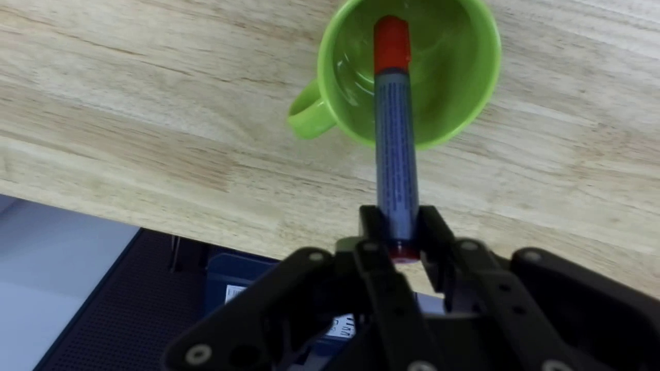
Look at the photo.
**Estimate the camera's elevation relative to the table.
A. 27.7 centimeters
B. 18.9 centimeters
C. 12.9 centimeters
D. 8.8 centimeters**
A

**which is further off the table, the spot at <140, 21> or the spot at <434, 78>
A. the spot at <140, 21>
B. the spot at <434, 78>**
B

